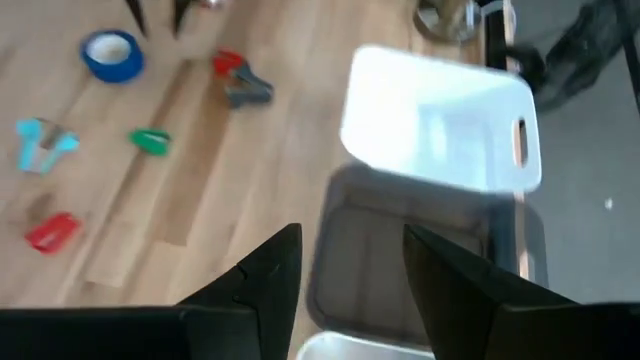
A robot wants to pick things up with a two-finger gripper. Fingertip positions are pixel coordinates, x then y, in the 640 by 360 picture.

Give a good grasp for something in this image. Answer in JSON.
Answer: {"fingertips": [[145, 161], [157, 127]]}

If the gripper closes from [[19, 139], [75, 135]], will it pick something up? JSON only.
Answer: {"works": true}

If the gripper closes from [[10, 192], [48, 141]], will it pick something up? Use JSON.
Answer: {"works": false, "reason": "finger_hits_object"}

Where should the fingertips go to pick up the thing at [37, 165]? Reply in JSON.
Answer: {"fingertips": [[11, 136], [76, 152]]}

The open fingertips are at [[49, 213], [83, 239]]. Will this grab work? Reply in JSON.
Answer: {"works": true}

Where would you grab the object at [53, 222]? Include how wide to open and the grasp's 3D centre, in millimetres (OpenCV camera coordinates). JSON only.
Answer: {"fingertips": [[22, 225], [92, 244]], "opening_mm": 70, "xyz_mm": [-260, 52, 309]}

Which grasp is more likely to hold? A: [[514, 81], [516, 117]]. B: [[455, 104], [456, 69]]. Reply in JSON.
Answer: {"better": "B", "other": "finger_hits_object"}

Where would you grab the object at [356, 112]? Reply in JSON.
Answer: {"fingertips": [[331, 123], [366, 133]]}

